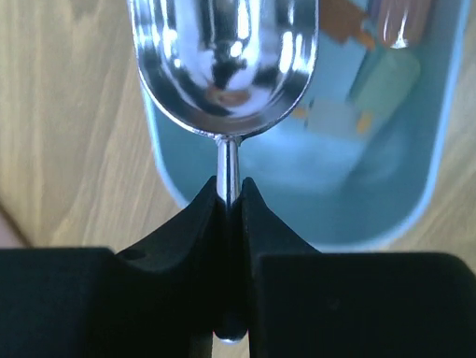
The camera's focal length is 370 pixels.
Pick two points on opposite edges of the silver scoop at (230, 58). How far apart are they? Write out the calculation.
Actual span ≈ 5.9 cm
Edge pixels: (138, 58), (315, 58)
Span in the image = 315 − 138 = 177 px
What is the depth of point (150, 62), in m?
0.125
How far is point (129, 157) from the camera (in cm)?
21.0
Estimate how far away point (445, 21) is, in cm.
12.5
